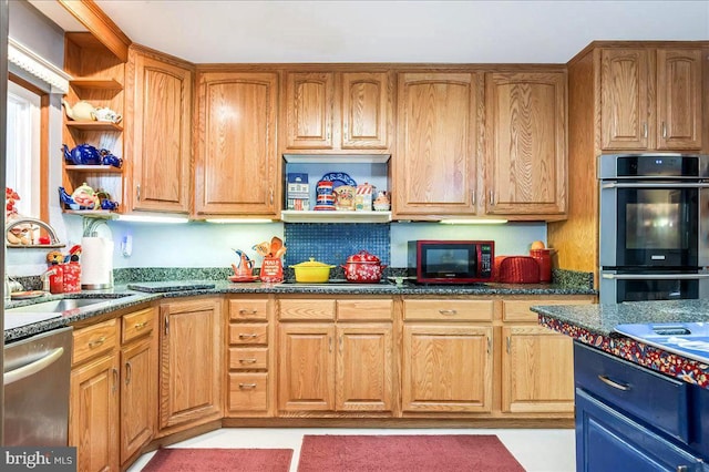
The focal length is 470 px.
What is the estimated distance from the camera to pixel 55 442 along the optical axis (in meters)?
1.44

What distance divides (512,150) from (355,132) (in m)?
1.03

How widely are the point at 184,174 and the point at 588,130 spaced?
98.7 inches

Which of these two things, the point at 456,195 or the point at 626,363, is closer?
the point at 626,363

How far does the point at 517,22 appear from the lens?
249cm

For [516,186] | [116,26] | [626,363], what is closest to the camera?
[626,363]

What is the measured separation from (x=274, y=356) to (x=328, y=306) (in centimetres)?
44

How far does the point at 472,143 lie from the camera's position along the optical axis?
304cm

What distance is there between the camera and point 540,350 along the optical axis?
9.08 ft

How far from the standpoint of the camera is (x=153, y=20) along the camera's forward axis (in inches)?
97.7

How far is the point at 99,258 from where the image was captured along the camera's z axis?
2.61m

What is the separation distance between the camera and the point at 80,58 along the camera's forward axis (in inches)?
106

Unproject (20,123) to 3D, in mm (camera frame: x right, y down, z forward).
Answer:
(-1747, -588, 2447)

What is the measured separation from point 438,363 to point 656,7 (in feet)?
7.23

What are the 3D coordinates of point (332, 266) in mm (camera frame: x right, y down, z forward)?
(-146, 206, 3162)

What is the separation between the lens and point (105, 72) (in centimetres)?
271

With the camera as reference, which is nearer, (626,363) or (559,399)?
(626,363)

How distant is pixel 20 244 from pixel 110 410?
95 centimetres

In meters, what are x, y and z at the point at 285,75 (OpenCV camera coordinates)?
(-0.45, -1.04, 3.04)

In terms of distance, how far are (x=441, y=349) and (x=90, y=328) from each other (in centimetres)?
183

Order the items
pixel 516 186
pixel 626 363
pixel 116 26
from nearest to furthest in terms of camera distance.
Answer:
1. pixel 626 363
2. pixel 116 26
3. pixel 516 186

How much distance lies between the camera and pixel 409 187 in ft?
9.96

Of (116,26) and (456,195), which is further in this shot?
(456,195)
